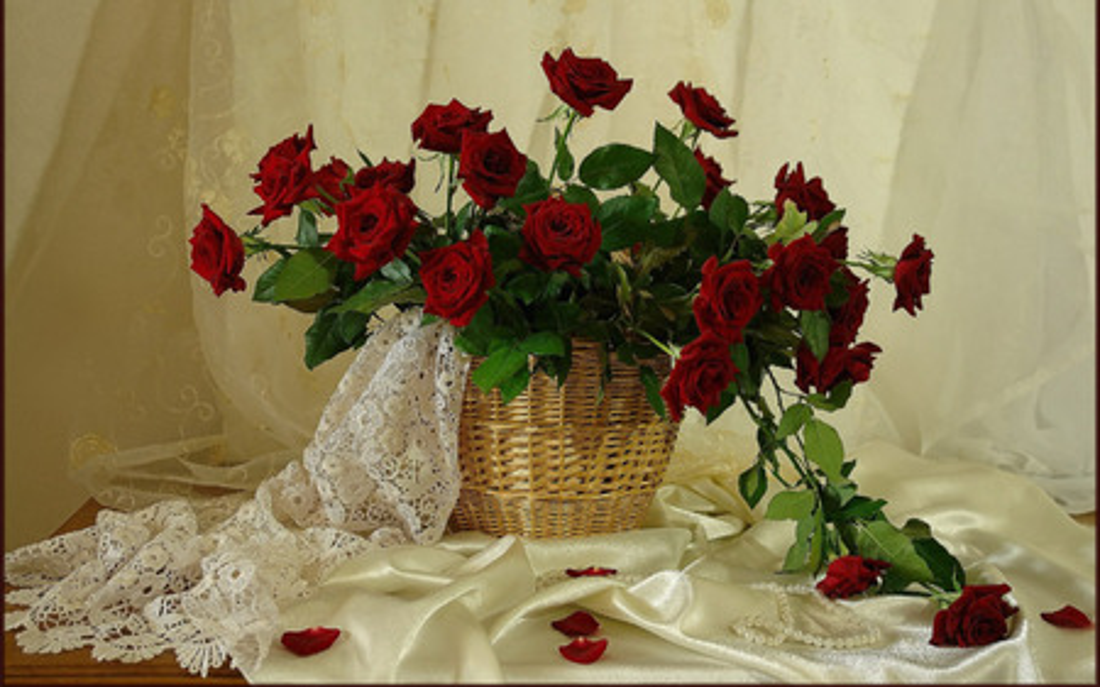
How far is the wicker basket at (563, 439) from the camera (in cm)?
139.6
